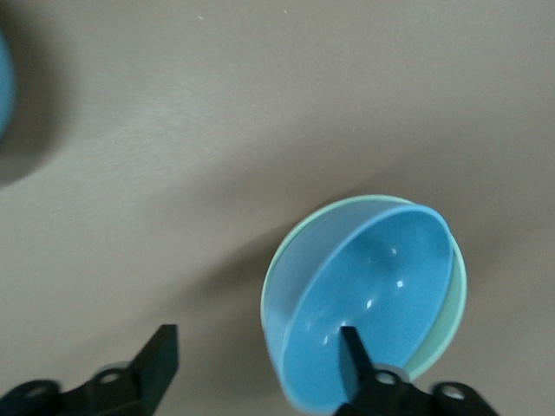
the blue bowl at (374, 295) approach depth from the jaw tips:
8.8 cm
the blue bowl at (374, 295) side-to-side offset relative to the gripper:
8.1 cm to the right
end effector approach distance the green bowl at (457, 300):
6.6 cm
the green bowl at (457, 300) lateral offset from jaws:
13.2 cm to the right
